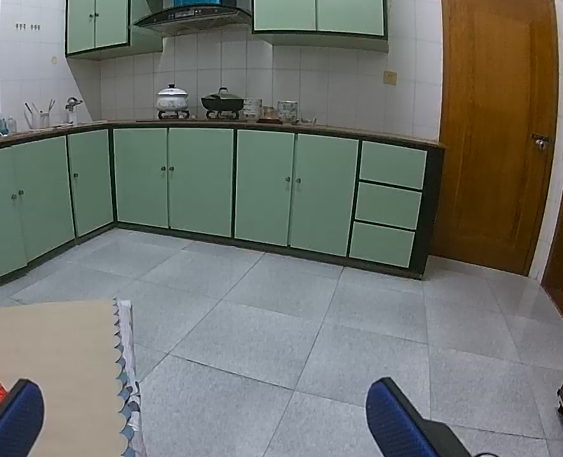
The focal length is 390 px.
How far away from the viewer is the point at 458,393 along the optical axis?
1.254 m

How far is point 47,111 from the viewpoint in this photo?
2400 mm

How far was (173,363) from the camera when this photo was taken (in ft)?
4.257

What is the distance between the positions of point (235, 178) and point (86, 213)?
1.013 metres

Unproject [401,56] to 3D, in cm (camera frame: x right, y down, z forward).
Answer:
(83.9, -114.6, 235.1)

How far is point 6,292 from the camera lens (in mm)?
1628

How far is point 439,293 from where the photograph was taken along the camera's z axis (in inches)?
80.96

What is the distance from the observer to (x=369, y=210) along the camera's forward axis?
2.165m

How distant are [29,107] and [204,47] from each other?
1348mm

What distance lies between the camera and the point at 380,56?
7.827 feet

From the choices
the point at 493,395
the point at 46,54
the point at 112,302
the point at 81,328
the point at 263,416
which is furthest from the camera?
the point at 46,54

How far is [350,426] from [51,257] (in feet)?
6.498

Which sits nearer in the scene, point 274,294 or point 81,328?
point 81,328

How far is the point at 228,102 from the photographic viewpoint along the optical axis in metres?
2.410

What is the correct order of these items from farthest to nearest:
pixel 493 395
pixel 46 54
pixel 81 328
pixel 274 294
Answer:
1. pixel 46 54
2. pixel 274 294
3. pixel 493 395
4. pixel 81 328

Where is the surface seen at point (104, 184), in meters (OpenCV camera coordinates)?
(-1.204, -0.326, 2.483)

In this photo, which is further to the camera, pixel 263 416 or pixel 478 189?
pixel 478 189

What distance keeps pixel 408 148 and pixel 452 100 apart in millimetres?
720

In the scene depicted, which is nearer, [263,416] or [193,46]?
[263,416]

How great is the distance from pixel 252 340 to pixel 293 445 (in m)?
0.557

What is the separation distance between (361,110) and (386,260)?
3.357 ft

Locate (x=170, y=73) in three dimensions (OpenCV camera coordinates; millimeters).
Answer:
(-808, -1225, 2778)

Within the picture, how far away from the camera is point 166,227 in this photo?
256.4 centimetres
